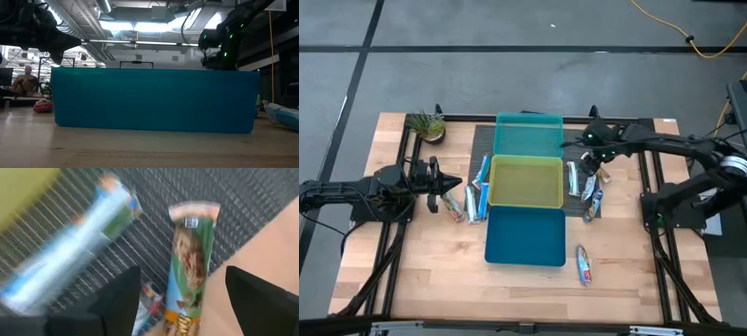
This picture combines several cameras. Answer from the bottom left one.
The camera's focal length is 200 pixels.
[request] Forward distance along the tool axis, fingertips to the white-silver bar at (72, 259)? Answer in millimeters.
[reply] 45 mm
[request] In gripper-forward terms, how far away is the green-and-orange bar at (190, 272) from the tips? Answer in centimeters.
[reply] 5 cm
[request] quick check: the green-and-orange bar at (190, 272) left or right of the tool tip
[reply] right
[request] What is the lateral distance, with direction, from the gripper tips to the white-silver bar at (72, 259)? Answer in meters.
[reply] left by 0.08 m
